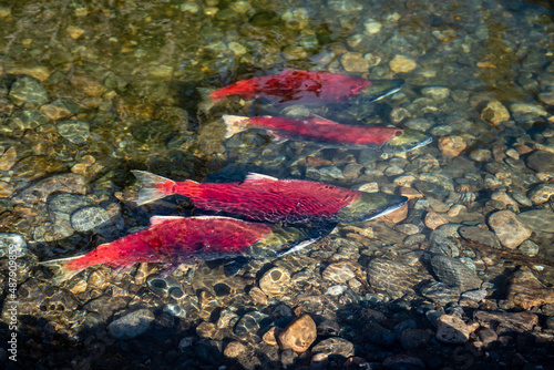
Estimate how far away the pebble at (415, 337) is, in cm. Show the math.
Opposite edges: (399, 338), (430, 338)
True span ≈ 28.8 cm
Span in the image = 430 - 399 = 31 px
Focal length ≈ 340 px
Distance from the camera = focal length · true span / span in the image = 340 · 28.8 / 31 = 315.9 cm
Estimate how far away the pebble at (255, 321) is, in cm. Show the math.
Opposite edges: (237, 335), (264, 313)
True span ≈ 35.4 cm
Span in the image = √((264 - 237)² + (335 - 313)²) = 35 px
Distance from the camera = focal length · true span / span in the image = 340 · 35.4 / 35 = 343.9 cm
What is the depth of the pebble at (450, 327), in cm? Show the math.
Opposite edges: (435, 332), (470, 332)
True span ≈ 32.4 cm
Span in the image = 470 - 435 = 35 px
Distance from the camera = focal length · true span / span in the image = 340 · 32.4 / 35 = 314.7 cm
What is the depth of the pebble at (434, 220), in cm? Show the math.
Opposite edges: (424, 221), (448, 221)
True span ≈ 34.8 cm
Span in the image = 448 - 424 = 24 px
Distance from the camera = focal length · true span / span in the image = 340 · 34.8 / 24 = 493.0 cm
